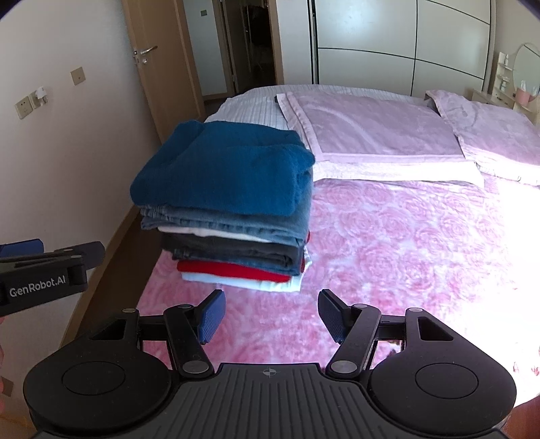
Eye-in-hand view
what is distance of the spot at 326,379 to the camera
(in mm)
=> 53 millimeters
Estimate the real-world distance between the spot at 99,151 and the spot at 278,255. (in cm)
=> 132.8 centimeters
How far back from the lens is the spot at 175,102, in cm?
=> 172.6 centimeters
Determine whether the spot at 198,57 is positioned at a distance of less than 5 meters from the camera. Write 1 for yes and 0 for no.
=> 1
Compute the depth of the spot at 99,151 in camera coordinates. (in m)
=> 1.157 meters
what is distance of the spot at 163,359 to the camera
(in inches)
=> 14.9 inches
